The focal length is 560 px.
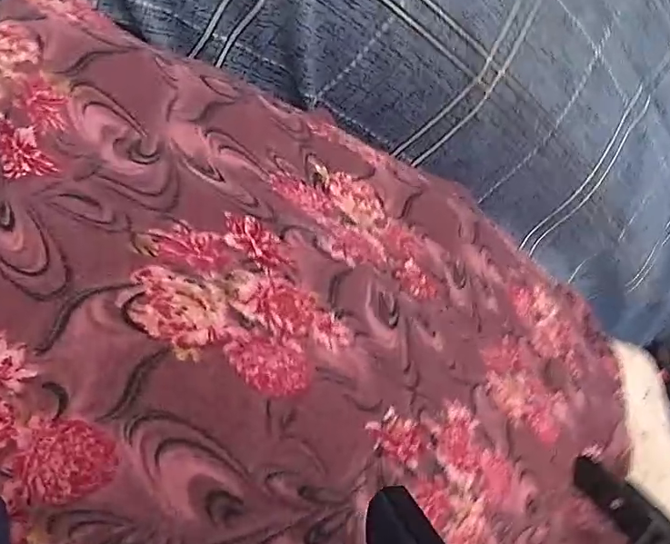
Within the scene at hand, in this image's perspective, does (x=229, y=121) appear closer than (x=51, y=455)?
No

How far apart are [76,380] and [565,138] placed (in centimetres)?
36.4

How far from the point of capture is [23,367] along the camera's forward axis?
0.106 metres

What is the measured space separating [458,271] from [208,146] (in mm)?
133

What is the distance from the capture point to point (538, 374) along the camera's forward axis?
27.5 cm

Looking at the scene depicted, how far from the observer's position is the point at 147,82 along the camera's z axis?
18.4 centimetres

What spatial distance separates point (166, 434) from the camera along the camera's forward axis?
122 mm

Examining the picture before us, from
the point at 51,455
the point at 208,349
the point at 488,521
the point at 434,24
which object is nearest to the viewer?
the point at 51,455

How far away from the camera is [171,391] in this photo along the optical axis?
0.129 metres

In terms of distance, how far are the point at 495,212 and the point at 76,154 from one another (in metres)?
0.320

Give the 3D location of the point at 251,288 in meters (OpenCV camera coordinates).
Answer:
(-0.025, 0.005, 0.164)

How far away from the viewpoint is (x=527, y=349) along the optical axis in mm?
278

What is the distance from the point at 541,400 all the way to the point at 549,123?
19.4cm

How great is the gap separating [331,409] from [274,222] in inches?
2.58

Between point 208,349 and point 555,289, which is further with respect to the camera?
point 555,289

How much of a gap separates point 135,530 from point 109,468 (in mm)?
15

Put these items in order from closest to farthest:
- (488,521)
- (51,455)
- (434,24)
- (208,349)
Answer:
(51,455)
(208,349)
(488,521)
(434,24)

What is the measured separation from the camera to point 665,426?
498 mm

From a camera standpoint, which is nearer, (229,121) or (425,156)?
(229,121)

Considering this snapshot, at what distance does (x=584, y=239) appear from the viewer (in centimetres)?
45.2

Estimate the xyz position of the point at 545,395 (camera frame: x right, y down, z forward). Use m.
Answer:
(0.111, 0.058, 0.270)

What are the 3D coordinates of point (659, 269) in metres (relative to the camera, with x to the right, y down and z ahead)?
(0.345, -0.015, 0.517)

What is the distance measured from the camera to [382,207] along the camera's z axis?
9.55 inches
